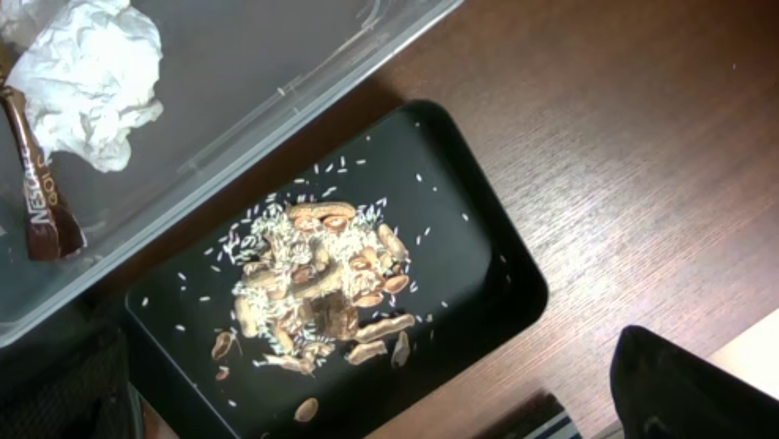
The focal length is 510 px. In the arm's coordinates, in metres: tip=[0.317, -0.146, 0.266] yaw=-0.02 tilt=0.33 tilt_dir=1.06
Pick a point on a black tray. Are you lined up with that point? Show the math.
Black tray: pixel (473, 272)
Going straight down, the gripper lands at: (307, 156)
Error right in the picture ≈ 0.127 m
Error up in the picture ≈ -0.092 m
Picture right, in the arm's axes = (cos(yaw), sin(yaw)) = (cos(-0.02), sin(-0.02)) = (1.000, -0.020)
Picture up, in the arm's axes = (-sin(yaw), cos(yaw)) = (0.020, 1.000)
Move = error right × picture right + error up × picture up = 0.127 × (1.000, -0.020) + (-0.092) × (0.020, 1.000) = (0.125, -0.095) m
Target = tip + move = (0.317, -0.146) + (0.125, -0.095) = (0.442, -0.241) m
Length of the move = √(0.125² + (-0.095)²) = 0.157 m
Lined up (within 0.02 m)? 0.157 ≥ 0.02, so no
